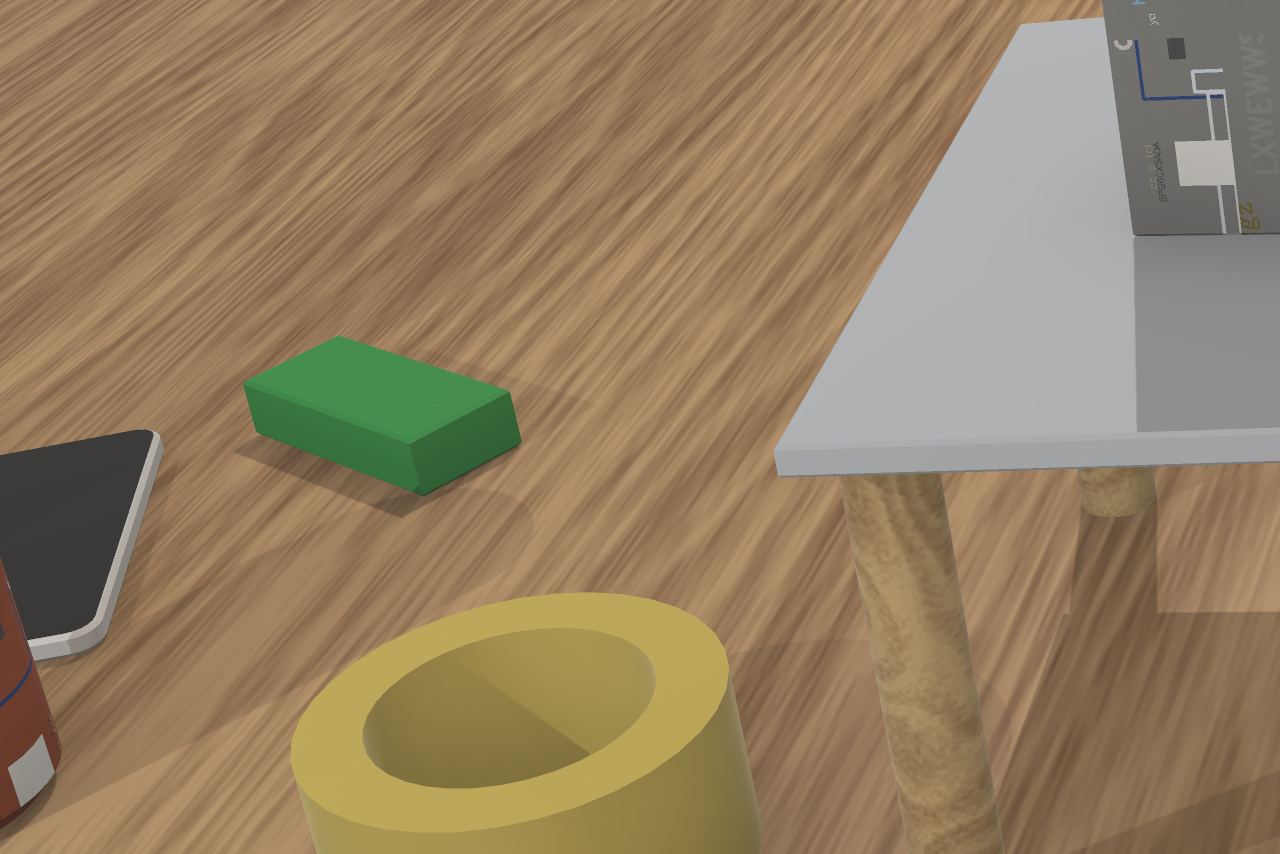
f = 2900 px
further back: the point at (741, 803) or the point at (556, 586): point at (556, 586)
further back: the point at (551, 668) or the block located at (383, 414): block located at (383, 414)
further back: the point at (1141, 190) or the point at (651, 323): point at (651, 323)
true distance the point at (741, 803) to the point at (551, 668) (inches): 3
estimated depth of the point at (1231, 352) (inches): 24
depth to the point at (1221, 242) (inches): 26
